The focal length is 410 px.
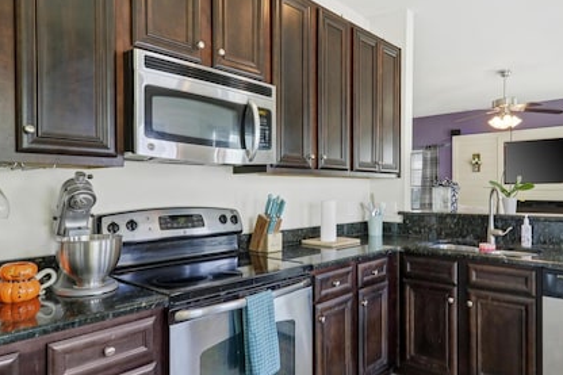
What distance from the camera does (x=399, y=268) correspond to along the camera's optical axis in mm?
2693

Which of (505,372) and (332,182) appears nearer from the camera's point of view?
(505,372)

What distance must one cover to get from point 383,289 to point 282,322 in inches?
37.1

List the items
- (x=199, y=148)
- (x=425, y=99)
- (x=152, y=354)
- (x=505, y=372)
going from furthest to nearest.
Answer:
(x=425, y=99)
(x=505, y=372)
(x=199, y=148)
(x=152, y=354)

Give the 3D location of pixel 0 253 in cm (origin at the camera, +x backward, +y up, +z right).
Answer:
(-170, -25, -106)

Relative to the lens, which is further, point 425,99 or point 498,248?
point 425,99

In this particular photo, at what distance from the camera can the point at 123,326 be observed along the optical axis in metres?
1.40

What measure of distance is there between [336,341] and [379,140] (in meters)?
1.48

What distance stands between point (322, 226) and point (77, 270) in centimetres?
160

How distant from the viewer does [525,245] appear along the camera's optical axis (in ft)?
8.43

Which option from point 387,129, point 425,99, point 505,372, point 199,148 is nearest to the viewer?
point 199,148

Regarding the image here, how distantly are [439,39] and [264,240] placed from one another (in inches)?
115

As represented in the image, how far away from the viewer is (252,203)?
104 inches

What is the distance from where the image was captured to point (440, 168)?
8084 millimetres

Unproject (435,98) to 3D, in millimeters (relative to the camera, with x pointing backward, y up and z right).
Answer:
(-6691, 1491, 2574)

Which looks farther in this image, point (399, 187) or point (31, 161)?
point (399, 187)

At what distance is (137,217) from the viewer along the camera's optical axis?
6.63 ft

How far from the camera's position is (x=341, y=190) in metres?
3.29

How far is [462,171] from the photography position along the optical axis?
7.71m

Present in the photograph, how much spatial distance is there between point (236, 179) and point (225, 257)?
1.65ft

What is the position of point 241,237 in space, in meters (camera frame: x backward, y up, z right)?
(-2.52, -0.30, -0.23)

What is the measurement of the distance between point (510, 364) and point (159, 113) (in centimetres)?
227

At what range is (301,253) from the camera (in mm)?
2414
